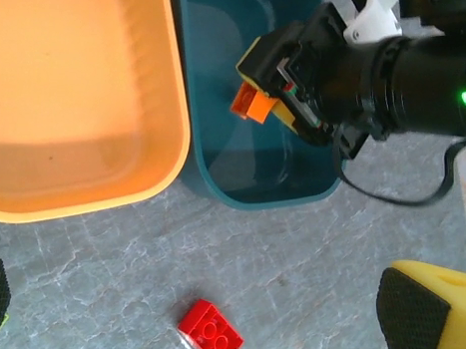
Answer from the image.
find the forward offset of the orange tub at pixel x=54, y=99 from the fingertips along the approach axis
about 216 mm
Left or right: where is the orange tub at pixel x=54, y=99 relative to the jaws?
left
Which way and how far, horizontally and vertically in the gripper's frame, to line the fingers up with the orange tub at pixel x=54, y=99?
109 mm left, 38 mm down
